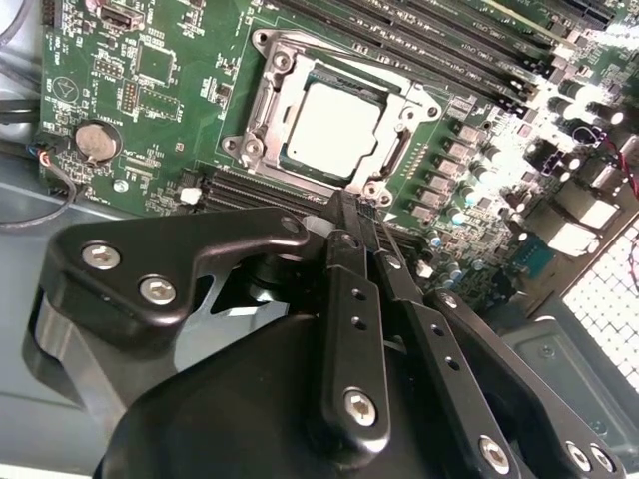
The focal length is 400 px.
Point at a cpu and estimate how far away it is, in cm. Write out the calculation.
Position in the image: (335, 118)
Opposite edges: (320, 169), (350, 93)
Size in the image = √((350 − 320)² + (169 − 93)²) = 82 px
Actual size ≈ 4.2 cm
Depth = focal length × actual size ÷ size in the image = 400 × 4.2 ÷ 82 = 20.5 cm
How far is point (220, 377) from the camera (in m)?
0.068
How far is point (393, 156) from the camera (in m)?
0.217
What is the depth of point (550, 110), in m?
0.210
